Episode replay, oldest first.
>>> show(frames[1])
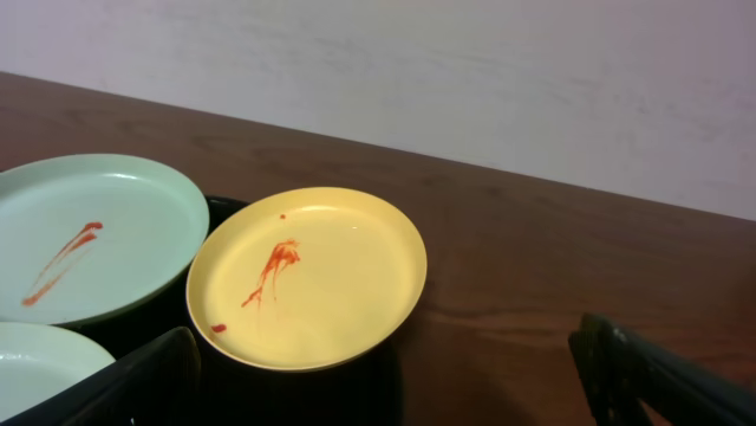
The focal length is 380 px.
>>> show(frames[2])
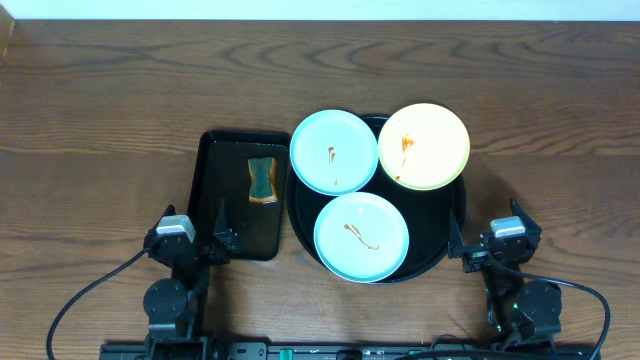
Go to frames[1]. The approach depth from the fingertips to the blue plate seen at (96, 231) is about eight inches.
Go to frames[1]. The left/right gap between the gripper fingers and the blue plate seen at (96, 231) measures nine inches to the left.
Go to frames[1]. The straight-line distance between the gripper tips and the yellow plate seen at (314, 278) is nine inches.
